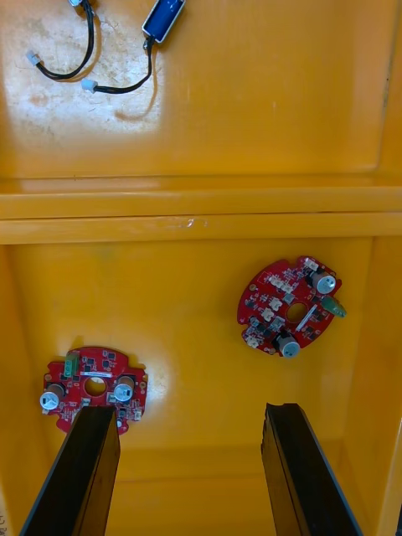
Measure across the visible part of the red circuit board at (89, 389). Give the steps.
True size: about 9.1 cm
Opposite edges: (44, 387), (146, 392)
Size in the image = sqrt((146 - 44)^2 + (392 - 387)^2) = 102 px
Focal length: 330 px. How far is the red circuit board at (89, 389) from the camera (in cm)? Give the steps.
Depth = focal length * true size / size in the image = 330 * 9.1 / 102 = 29.4 cm
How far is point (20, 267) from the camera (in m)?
0.266
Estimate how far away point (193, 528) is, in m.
0.298
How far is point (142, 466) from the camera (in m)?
0.334
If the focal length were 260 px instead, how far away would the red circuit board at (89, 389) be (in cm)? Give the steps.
Depth = focal length * true size / size in the image = 260 * 9.1 / 102 = 23.2 cm
